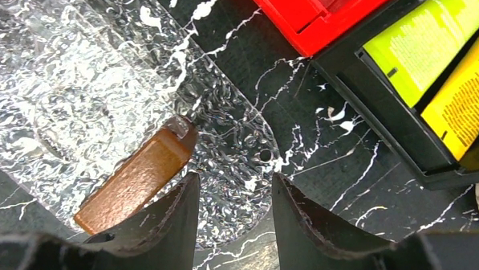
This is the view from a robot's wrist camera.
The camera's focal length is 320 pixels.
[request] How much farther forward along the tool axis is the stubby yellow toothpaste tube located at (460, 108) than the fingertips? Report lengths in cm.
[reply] 5.2cm
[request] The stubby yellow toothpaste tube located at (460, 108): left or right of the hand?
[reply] right
